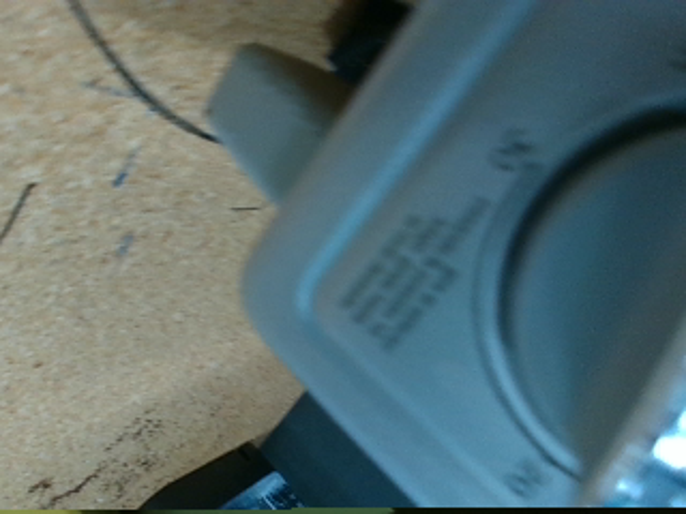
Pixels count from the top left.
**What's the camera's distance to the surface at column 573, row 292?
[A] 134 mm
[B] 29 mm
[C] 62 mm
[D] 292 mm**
C

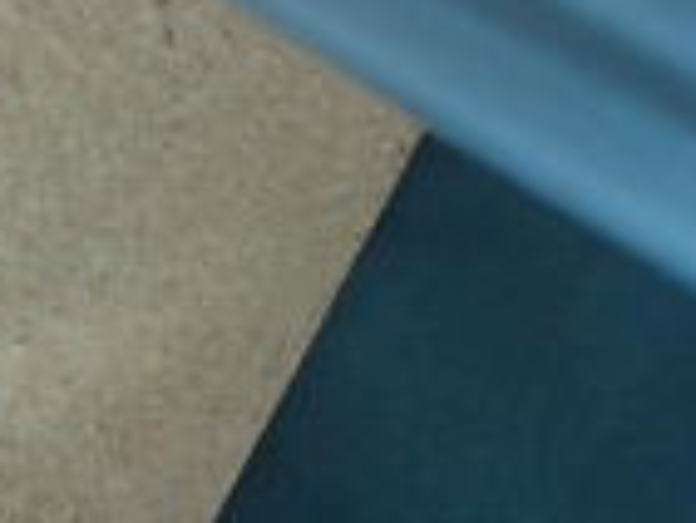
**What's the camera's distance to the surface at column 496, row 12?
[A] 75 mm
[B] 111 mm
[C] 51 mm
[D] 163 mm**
A

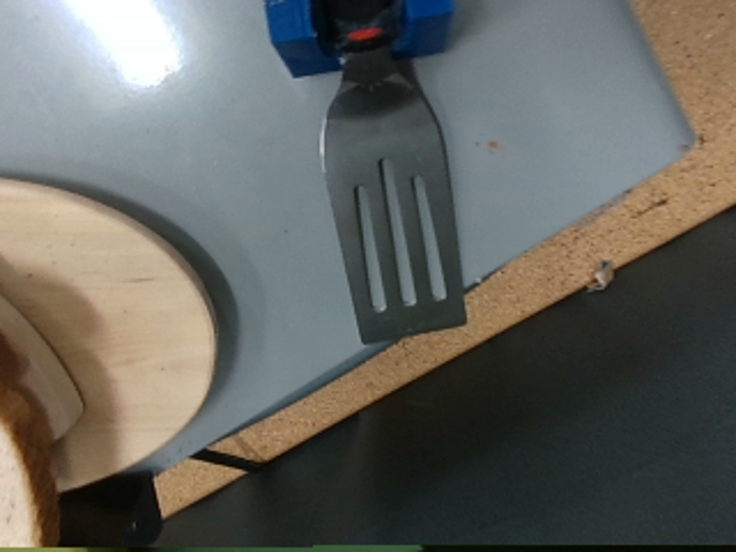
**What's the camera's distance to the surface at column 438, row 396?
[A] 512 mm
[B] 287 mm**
A

